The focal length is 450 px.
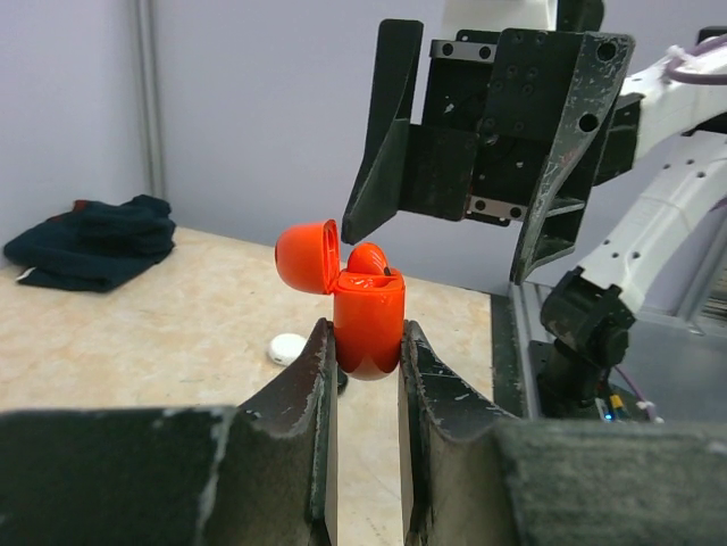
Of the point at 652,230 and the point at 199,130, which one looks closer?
the point at 652,230

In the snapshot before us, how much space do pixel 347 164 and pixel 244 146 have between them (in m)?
0.201

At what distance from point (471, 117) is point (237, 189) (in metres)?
0.708

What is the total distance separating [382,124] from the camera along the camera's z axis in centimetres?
21.6

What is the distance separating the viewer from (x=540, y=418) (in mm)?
498

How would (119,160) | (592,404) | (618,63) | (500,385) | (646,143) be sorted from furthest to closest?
1. (119,160)
2. (500,385)
3. (592,404)
4. (646,143)
5. (618,63)

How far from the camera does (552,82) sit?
214 mm

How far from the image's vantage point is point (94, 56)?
705mm

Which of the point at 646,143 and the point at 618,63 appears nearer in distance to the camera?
the point at 618,63

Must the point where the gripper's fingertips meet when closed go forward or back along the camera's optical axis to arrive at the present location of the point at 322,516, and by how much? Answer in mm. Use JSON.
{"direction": "back", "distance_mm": 78}

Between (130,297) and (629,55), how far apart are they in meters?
0.628

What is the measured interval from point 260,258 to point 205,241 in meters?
0.119

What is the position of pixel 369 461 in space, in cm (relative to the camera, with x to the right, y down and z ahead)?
(0.0, 17.8, 42.2)

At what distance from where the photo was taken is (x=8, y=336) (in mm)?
508

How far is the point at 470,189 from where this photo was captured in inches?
9.93

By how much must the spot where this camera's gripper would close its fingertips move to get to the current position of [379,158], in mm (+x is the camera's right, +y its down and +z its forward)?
(4, -73, 59)

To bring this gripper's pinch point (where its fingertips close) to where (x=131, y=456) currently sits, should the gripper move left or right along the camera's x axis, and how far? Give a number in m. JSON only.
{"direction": "left", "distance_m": 0.018}

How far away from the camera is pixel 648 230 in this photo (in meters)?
0.452

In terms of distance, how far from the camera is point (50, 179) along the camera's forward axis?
68.3 cm

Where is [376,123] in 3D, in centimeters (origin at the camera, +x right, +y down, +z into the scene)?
(0.4, -7.3, 21.7)

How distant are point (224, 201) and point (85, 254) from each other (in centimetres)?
31.7

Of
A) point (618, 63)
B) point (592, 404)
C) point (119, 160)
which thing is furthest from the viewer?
point (119, 160)

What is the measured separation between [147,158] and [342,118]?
1.327 feet

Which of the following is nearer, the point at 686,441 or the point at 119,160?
the point at 686,441

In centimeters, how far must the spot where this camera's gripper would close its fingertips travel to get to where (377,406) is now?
36.2

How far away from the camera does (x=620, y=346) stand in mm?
464

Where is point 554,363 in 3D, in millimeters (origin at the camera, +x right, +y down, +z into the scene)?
(218, 105, 520)
